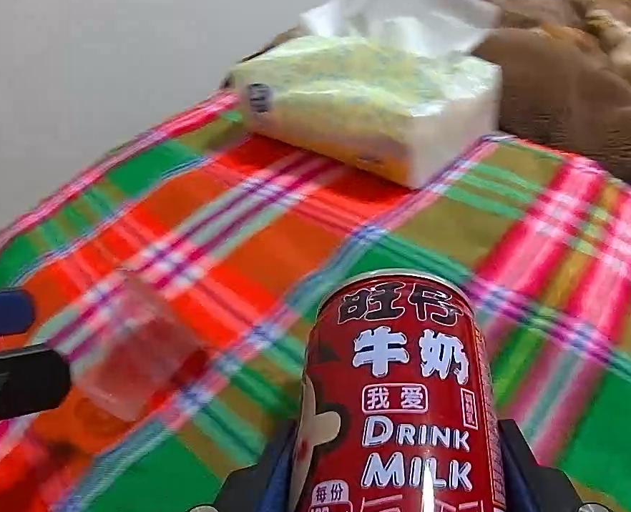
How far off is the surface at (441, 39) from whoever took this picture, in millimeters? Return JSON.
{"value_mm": 238}
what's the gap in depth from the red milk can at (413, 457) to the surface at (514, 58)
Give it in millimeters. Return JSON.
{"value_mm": 271}
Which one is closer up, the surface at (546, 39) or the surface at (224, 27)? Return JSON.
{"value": "surface at (546, 39)"}
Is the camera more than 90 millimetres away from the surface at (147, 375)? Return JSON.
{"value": true}
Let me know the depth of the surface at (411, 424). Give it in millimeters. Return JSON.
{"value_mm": 81}
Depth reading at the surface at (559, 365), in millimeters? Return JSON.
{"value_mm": 147}
